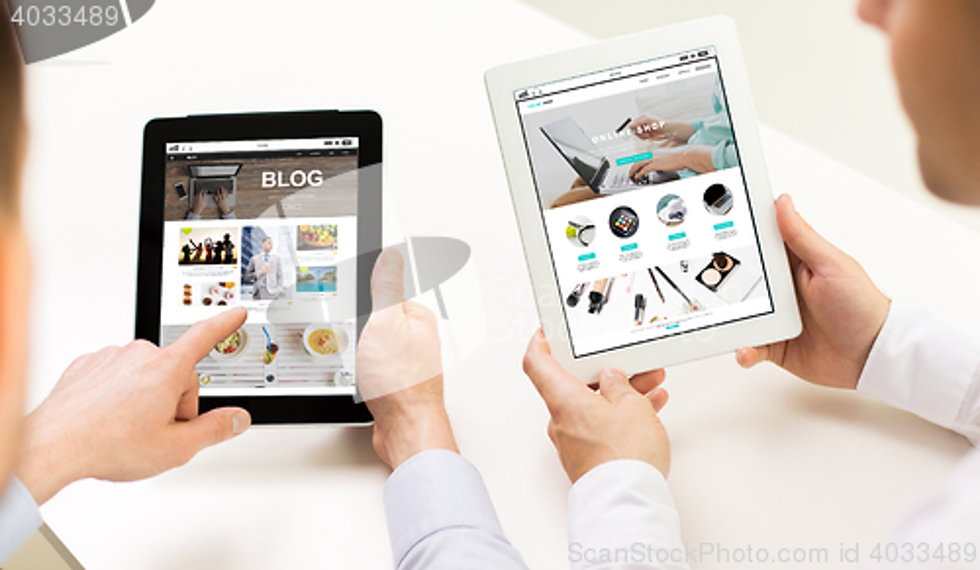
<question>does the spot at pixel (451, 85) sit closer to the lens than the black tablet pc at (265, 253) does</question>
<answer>nope</answer>
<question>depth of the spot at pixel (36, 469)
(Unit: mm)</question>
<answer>428 mm</answer>
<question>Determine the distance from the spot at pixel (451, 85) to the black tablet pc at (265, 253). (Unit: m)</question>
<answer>0.238 m</answer>
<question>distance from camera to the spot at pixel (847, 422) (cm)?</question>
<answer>55.3 cm</answer>
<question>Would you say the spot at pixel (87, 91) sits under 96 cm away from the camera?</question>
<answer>yep</answer>
